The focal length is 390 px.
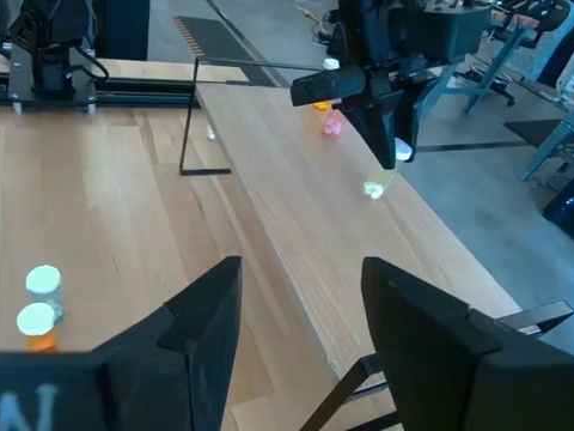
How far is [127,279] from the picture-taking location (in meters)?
0.418

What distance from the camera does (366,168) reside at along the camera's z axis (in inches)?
17.52

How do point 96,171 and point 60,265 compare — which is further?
point 96,171

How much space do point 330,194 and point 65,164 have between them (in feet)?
1.258

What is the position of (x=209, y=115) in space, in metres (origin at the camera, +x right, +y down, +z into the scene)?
(-0.090, -0.116, 0.440)

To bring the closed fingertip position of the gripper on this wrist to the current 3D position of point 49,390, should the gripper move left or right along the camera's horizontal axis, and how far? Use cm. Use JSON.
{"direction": "left", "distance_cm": 2.5}

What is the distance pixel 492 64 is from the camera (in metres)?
3.587

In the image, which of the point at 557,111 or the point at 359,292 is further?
the point at 557,111

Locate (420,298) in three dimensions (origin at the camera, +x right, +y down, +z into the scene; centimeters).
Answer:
(2.7, 1.7, 8.0)

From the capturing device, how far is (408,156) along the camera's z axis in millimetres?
369

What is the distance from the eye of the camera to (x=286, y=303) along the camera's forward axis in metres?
0.458

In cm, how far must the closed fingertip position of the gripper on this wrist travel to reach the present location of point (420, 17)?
26.1

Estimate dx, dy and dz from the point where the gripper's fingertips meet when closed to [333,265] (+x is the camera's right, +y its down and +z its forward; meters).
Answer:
(0.033, 0.022, 0.206)

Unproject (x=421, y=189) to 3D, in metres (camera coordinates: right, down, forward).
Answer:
(0.840, -0.162, 2.459)

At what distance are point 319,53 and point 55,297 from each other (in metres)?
3.531

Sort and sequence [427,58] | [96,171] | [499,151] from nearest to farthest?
[427,58] < [96,171] < [499,151]

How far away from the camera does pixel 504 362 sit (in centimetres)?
5.6

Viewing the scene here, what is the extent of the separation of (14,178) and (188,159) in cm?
24.1

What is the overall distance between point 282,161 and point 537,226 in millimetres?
2635

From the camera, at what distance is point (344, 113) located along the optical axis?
35.7cm

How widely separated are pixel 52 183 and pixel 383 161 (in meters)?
0.420

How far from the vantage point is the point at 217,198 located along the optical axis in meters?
0.561

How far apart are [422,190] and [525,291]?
2.593ft

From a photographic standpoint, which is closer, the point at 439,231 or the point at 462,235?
the point at 439,231

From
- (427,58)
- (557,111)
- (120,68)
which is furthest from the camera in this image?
(557,111)

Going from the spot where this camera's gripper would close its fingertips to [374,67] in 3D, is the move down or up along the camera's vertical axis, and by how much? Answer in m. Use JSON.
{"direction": "up", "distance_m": 0.136}

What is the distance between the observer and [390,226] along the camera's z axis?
14.80 inches
